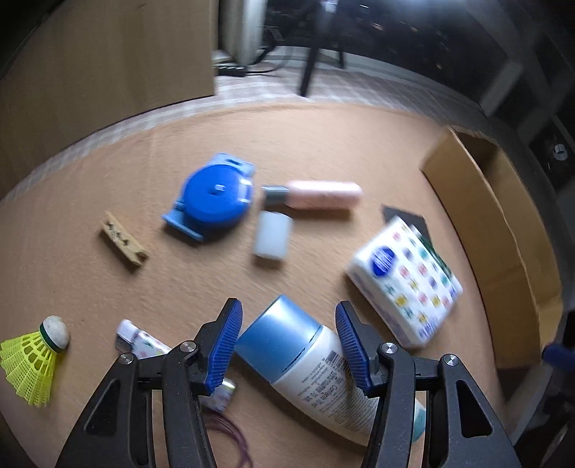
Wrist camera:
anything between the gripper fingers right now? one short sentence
Yes, a white bottle-like item with a blue end is between the fingertips.

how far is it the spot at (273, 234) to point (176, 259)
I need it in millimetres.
roughly 70 mm

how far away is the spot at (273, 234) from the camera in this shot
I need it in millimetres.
roughly 146 mm

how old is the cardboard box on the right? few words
Can't tell from the photo

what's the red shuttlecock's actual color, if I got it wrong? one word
Yellow-green

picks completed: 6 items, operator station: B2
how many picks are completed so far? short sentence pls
6 items have been picked so far.

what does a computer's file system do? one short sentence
It organizes how data is stored and found on a drive.

